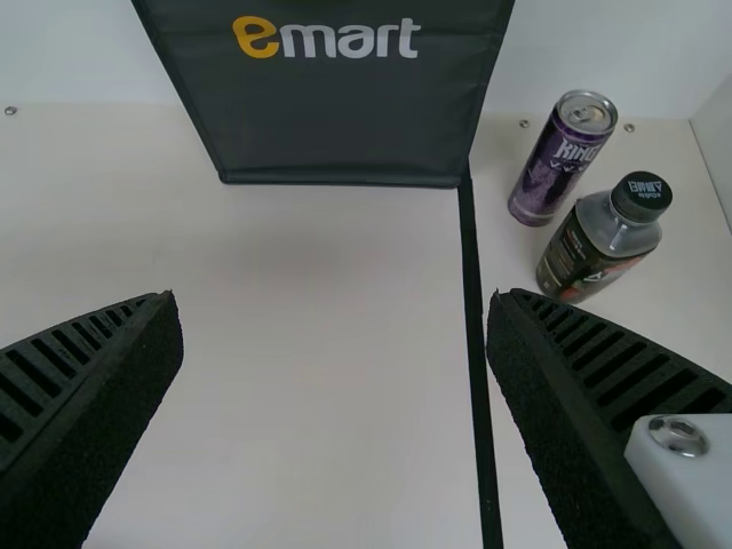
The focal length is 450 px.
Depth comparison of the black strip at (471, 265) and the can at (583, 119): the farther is the black strip.
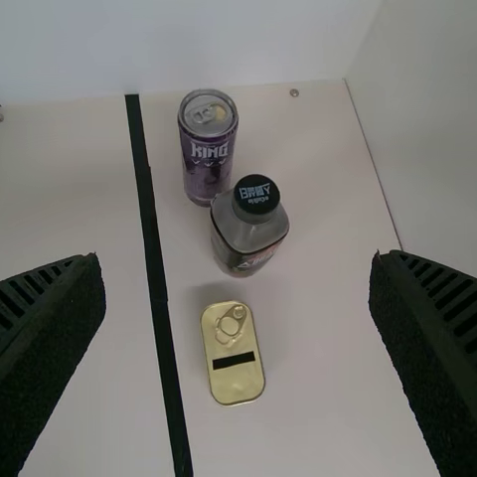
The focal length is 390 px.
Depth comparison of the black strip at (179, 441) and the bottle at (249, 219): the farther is the black strip.
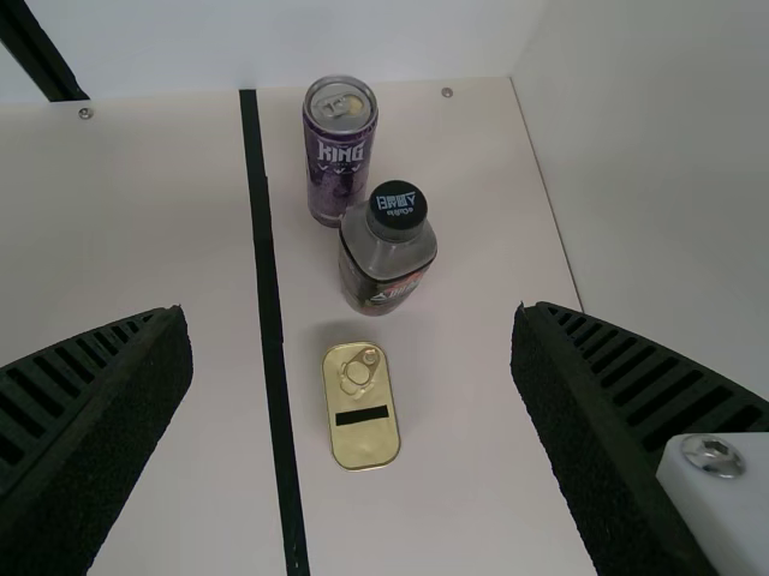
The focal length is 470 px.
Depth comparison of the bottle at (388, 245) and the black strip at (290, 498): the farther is the black strip.
